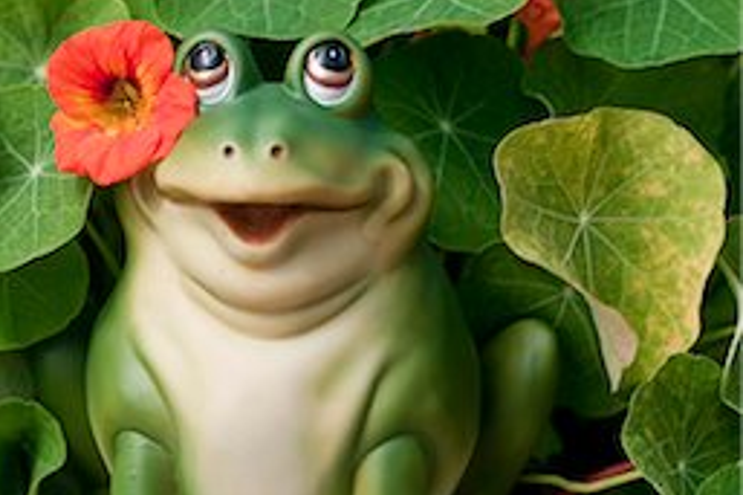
Can you estimate how wide the round green leaf seen at (620,221) actually is? In centimeters, please. A rough figure will do.
Answer: Just about 9 centimeters.
Find the distance between the frog figurine and the camera. In centimeters, please. A rough figure will do.
Answer: Its depth is about 96 centimeters.
